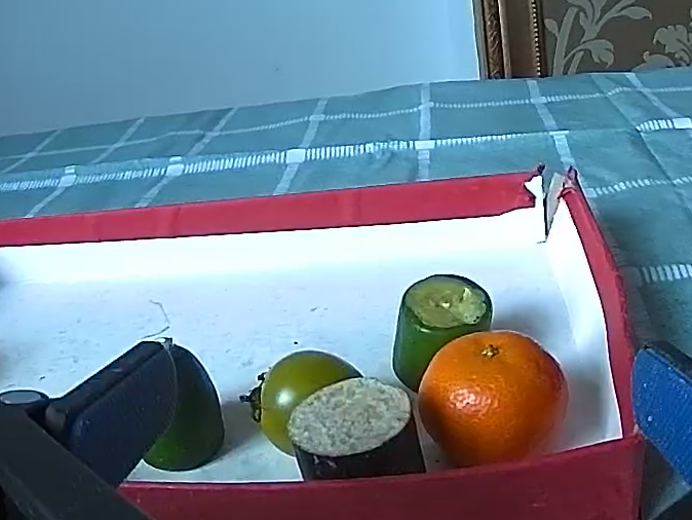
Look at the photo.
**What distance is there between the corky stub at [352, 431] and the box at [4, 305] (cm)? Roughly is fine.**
24

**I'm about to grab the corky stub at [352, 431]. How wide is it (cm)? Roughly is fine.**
3

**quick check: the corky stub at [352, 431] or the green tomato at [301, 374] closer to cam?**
corky stub

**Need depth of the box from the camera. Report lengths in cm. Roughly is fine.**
34

